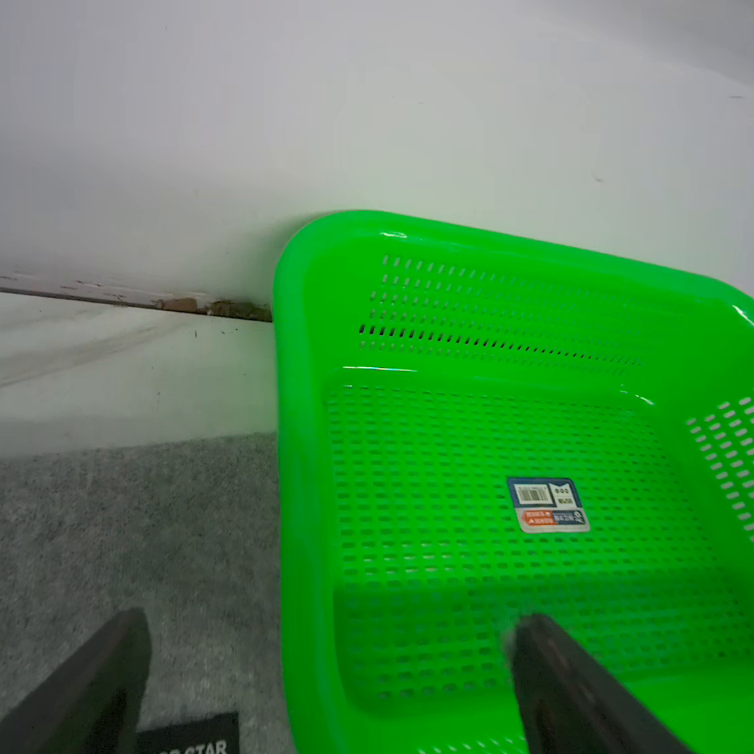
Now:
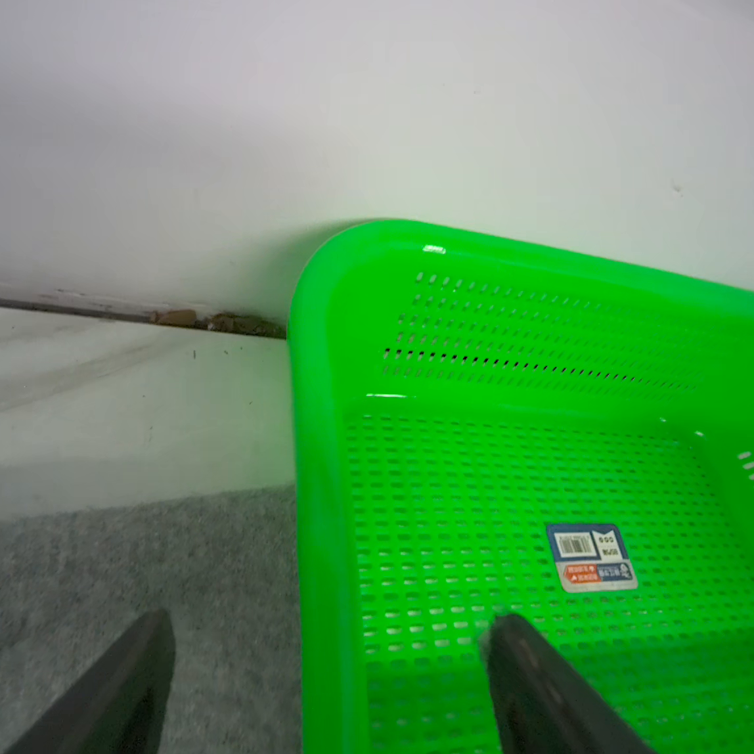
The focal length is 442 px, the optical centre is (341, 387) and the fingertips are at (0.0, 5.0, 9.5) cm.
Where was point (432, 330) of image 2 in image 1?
[400, 309]
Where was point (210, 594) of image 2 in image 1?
[210, 509]
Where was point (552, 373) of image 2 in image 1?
[510, 348]
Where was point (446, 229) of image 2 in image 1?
[405, 217]
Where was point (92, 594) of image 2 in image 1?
[114, 504]
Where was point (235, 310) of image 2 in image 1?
[231, 298]
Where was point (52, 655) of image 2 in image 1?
[83, 547]
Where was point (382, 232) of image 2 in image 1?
[348, 221]
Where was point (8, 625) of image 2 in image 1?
[49, 524]
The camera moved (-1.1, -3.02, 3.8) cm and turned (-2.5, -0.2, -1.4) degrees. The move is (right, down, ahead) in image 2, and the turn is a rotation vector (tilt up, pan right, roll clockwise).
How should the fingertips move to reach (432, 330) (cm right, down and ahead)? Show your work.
In image 1: (400, 309)
Lens distortion: small
Without the rotation = (400, 309) rotated by (2.5, 0.2, 1.4) degrees = (404, 290)
Shift in y = 290 - 330 = -40 px
Pixels from centre = 290 - 387 = -97 px
Depth = (focal length * move down - pixels from centre * move ahead) / shift = (442 * (-3.02) - (-97) * 3.8) / (-40) = (-1334.84 - (-368.6)) / (-40) = -966.24 / (-40) = 24.2 cm
Right of the camera: about 5.0 cm
Down from the camera: about -2.9 cm
From the fingertips = (right, down, depth) - fingertips = (5.0, -2.9, 24.2) - (0.0, 5.0, 9.5) = (5.0, -7.9, 14.7) cm
Would the fingertips close on that exact spot? no
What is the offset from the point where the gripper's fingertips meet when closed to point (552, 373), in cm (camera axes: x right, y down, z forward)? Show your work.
In image 1: (510, 348)
Lens distortion: small
Without the rotation = (510, 348) rotated by (2.5, 0.2, 1.4) degrees = (514, 333)
Shift in y = 333 - 373 = -40 px
Pixels from centre = 333 - 387 = -54 px
Depth = (focal length * move down - pixels from centre * move ahead) / shift = (442 * (-3.02) - (-54) * 3.8) / (-40) = (-1334.84 - (-205.2)) / (-40) = -1129.64 / (-40) = 28.2 cm
Right of the camera = (x - centre x) * depth / focal length = (552 - 341) * 28.2 / 442 = 13.5 cm
Down from the camera = (y - centre y) * depth / focal length = (373 - 387) * 28.2 / 442 = -0.9 cm
From the fingertips = (right, down, depth) - fingertips = (13.5, -0.9, 28.2) - (0.0, 5.0, 9.5) = (13.5, -5.9, 18.7) cm
Would the fingertips close on that exact spot? no
